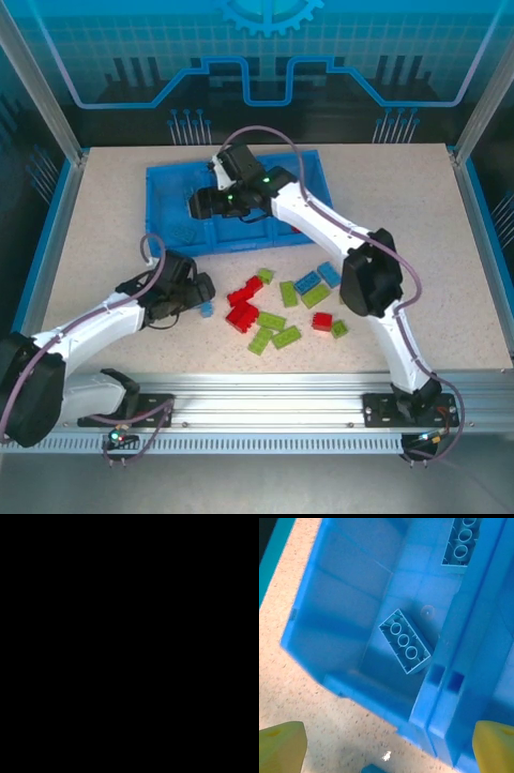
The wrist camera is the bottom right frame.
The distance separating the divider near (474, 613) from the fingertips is eight centimetres.
